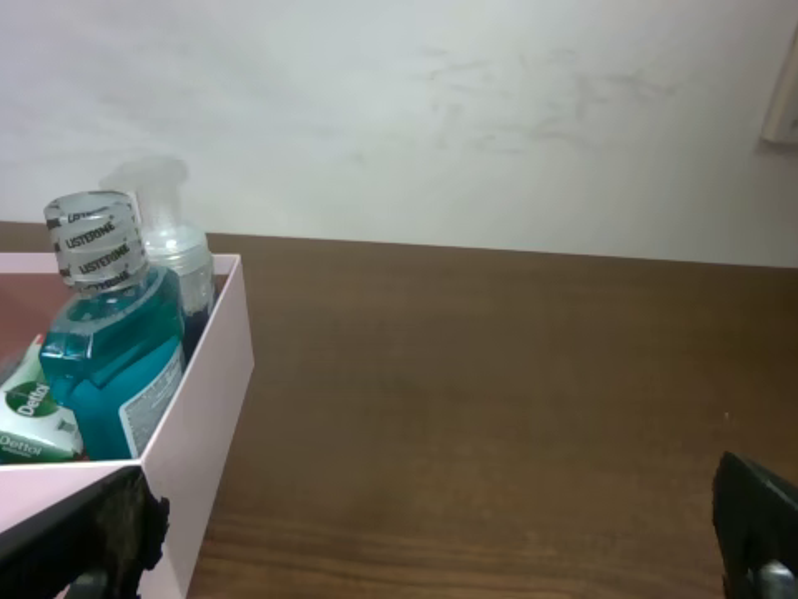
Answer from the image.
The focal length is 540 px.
> What lateral correction lines the TCP up with the teal mouthwash bottle?
[a] left 12 centimetres
[b] right 12 centimetres
a
> From the tips of the fingers, how far forward along the approach axis is the teal mouthwash bottle?
[a] 12 centimetres
[b] 6 centimetres
a
